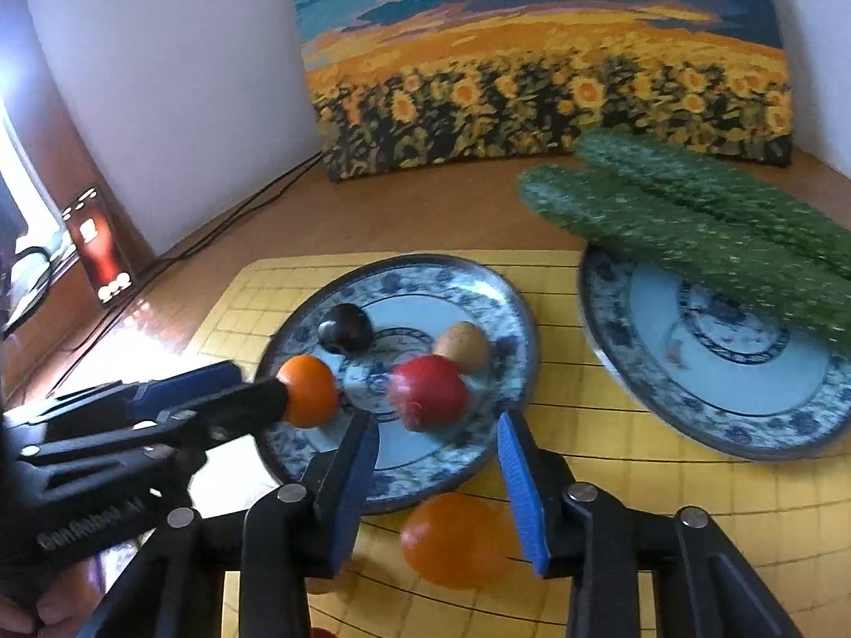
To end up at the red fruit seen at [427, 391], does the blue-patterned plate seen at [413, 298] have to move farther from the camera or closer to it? closer
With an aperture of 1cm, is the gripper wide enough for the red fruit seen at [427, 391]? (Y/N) N
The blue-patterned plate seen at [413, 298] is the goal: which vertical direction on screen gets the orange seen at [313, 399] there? up
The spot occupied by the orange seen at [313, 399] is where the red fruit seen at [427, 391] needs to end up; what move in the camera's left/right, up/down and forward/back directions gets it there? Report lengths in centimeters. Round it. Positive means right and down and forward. (-5, +1, +1)
